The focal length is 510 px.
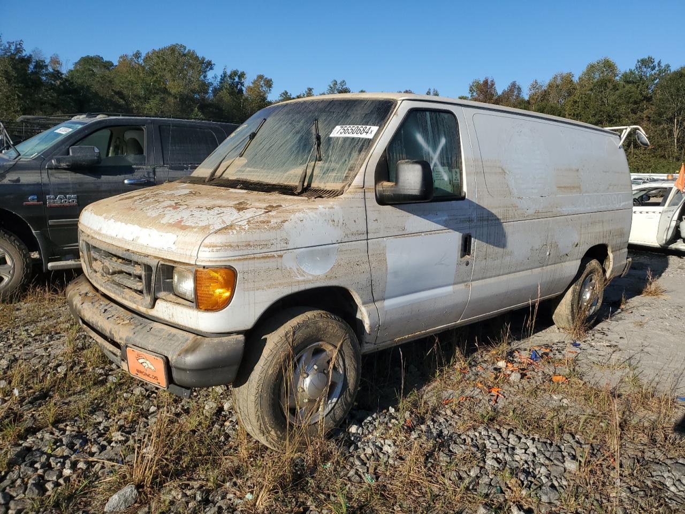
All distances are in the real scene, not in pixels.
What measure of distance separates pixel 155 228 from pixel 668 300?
6.84m

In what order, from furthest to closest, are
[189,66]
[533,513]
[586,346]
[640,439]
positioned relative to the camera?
[189,66] > [586,346] > [640,439] > [533,513]

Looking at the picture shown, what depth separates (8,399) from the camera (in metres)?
3.33

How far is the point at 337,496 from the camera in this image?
8.55ft

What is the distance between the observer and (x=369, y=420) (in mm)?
3359

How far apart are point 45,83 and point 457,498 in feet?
123

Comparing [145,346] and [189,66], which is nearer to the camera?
[145,346]

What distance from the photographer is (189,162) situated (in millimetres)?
6555

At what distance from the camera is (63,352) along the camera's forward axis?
398cm

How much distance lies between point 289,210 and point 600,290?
13.6 ft

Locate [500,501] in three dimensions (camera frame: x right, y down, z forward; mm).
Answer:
(828, 1282, 2650)

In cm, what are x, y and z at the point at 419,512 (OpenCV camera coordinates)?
(39, 128, 254)

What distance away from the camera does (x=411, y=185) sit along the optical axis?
298 centimetres

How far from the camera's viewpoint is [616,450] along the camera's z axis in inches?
120

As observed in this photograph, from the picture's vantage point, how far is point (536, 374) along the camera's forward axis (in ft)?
14.0

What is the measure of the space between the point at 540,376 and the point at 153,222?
328 centimetres

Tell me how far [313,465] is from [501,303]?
216 cm

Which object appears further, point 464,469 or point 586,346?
point 586,346

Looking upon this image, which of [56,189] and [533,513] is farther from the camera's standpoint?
[56,189]

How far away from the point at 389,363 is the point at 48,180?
4182 millimetres

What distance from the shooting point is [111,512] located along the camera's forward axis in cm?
241

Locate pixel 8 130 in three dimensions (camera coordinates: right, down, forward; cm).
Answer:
(-553, -210, 838)

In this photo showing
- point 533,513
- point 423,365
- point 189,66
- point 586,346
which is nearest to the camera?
point 533,513
